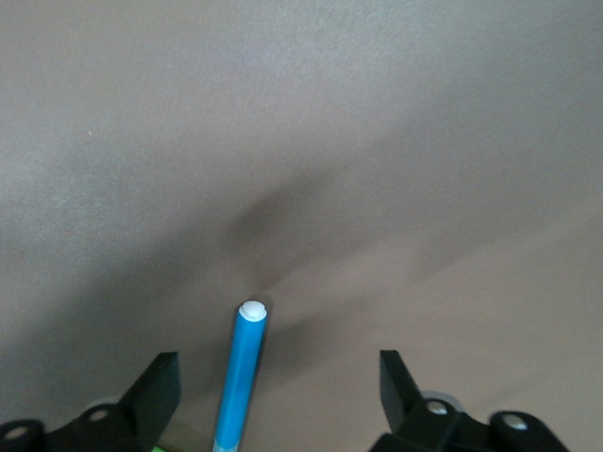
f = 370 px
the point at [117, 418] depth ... 10 cm
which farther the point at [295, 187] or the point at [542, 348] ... the point at [542, 348]
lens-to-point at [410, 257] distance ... 21 cm
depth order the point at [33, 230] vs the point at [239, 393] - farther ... the point at [239, 393]
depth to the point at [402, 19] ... 17 cm
